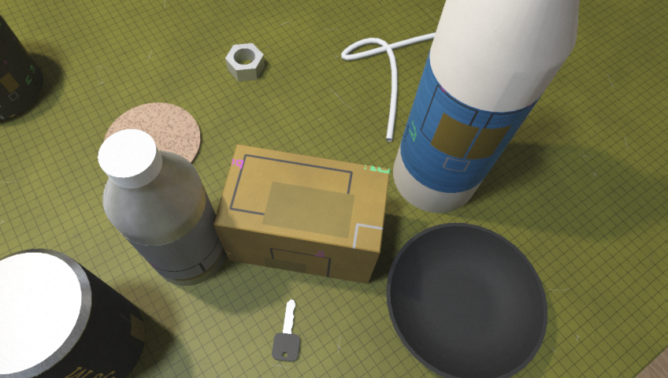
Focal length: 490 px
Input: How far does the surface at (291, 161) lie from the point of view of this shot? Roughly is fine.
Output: 0.35 m
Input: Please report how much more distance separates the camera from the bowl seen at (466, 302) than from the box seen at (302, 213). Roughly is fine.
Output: 0.05 m
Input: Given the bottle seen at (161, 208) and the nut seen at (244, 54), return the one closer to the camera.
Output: The bottle
